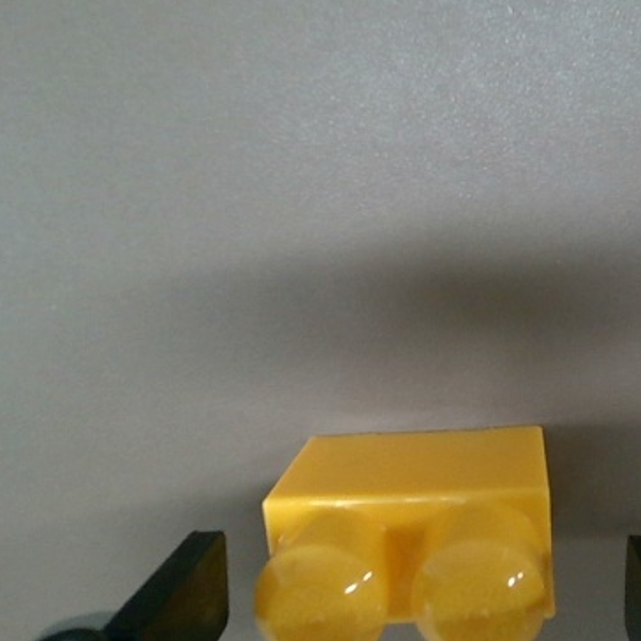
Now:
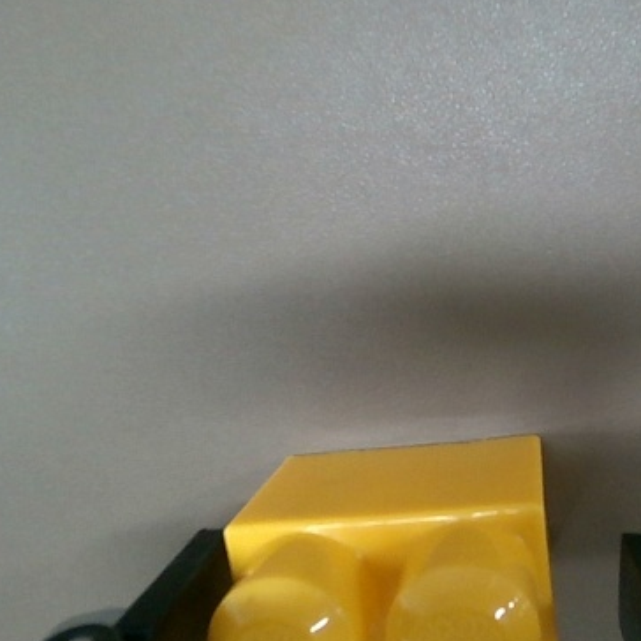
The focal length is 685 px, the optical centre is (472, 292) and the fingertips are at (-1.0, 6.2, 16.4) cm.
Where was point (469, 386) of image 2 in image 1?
[479, 377]
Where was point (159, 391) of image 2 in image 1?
[189, 373]
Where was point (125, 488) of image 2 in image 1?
[157, 462]
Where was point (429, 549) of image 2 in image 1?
[447, 524]
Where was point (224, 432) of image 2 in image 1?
[252, 413]
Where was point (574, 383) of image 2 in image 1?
[576, 372]
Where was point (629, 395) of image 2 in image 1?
[625, 387]
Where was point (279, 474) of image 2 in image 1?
[304, 453]
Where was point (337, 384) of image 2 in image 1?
[358, 372]
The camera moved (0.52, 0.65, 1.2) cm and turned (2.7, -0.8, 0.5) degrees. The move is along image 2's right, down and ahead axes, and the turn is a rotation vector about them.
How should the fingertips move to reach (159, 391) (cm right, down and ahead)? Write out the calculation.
Same point in image 1: (189, 373)
Lens distortion: small
Without the rotation = (189, 373) rotated by (-2.7, 0.8, -0.5) degrees = (199, 408)
Parallax in x = 199 - 159 = 40 px
Pixels from centre = 199 - 472 = -273 px
Depth = (focal length · move right - pixels from centre · move ahead) / parallax = (685 · 0.52 - (-273) · 1.2) / 40 = (356.2 - (-327.6)) / 40 = 683.8 / 40 = 17.1 cm
Right of the camera = (x - centre x) · depth / focal length = (159 - 472) · 17.1 / 685 = -7.8 cm
Down from the camera = (y - centre y) · depth / focal length = (391 - 292) · 17.1 / 685 = 2.5 cm
Offset = (right, down, depth) - fingertips = (-7.8, 2.5, 17.1) - (-1.0, 6.2, 16.4) = (-6.8, -3.7, 0.7) cm
Between the fingers? no
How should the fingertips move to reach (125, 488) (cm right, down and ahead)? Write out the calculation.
Same point in image 1: (157, 462)
Lens distortion: small
Without the rotation = (157, 462) rotated by (-2.7, 0.8, -0.5) degrees = (166, 498)
Parallax in x = 166 - 125 = 41 px
Pixels from centre = 166 - 472 = -306 px
Depth = (focal length · move right - pixels from centre · move ahead) / parallax = (685 · 0.52 - (-306) · 1.2) / 41 = (356.2 - (-367.2)) / 41 = 723.4 / 41 = 17.6 cm
Right of the camera = (x - centre x) · depth / focal length = (125 - 472) · 17.6 / 685 = -8.9 cm
Down from the camera = (y - centre y) · depth / focal length = (488 - 292) · 17.6 / 685 = 5.0 cm
Offset = (right, down, depth) - fingertips = (-8.9, 5.0, 17.6) - (-1.0, 6.2, 16.4) = (-7.9, -1.2, 1.2) cm
Between the fingers? no
